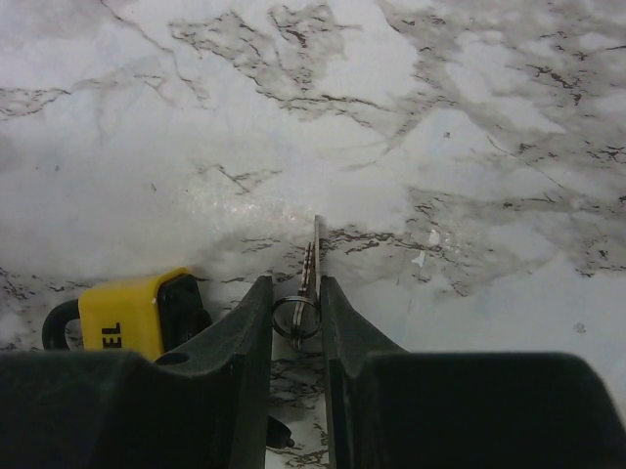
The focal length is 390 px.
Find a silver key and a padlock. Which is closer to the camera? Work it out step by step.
Silver key: pixel (311, 256), depth ~ 15.3 cm
Padlock: pixel (122, 318), depth ~ 12.9 cm
Depths: 12.9 < 15.3
Answer: padlock
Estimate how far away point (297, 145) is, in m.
0.152
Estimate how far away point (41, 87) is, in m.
0.161
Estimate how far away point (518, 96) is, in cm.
14.4
